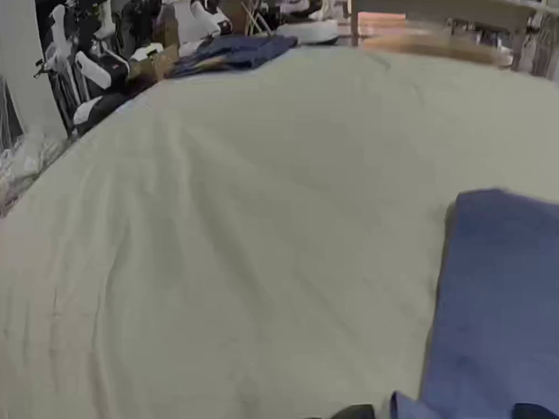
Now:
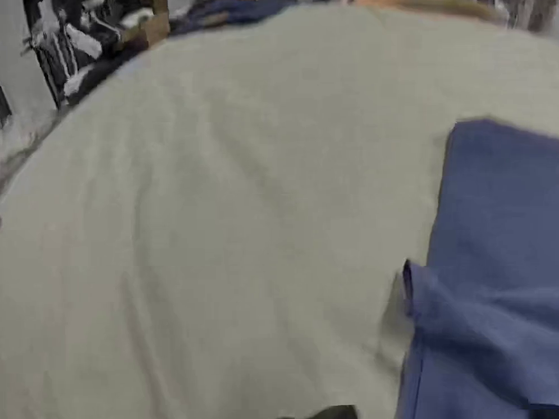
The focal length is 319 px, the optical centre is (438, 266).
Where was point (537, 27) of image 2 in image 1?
[541, 71]
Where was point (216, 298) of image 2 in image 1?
[194, 400]
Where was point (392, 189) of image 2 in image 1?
[386, 279]
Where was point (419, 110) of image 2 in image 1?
[419, 178]
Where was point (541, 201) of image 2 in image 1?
[552, 290]
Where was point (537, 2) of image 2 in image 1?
[540, 44]
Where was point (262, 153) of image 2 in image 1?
[247, 226]
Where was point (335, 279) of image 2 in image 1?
[320, 390]
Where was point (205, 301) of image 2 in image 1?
[182, 401]
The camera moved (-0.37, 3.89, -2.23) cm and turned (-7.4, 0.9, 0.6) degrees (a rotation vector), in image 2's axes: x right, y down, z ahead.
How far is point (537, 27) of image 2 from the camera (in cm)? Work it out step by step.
In image 1: (541, 71)
Lens distortion: too large to triangulate
Estimated depth: about 102.6 cm
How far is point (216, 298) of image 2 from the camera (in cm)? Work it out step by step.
In image 1: (194, 400)
Lens distortion: too large to triangulate
Estimated depth: about 16.4 cm
